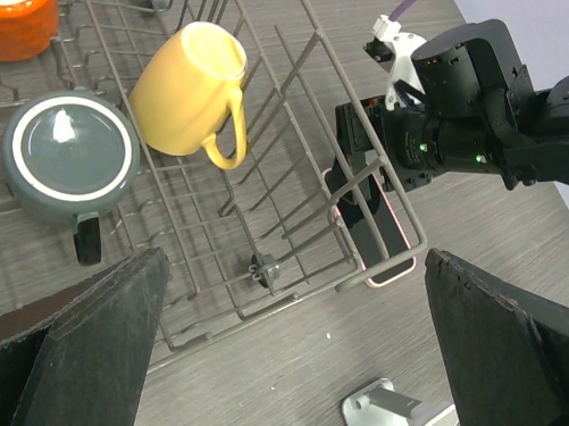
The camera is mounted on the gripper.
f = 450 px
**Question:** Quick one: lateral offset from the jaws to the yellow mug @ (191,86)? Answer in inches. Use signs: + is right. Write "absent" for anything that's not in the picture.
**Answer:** -3.3

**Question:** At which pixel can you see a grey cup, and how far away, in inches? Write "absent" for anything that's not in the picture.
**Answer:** (72,155), 11.5in

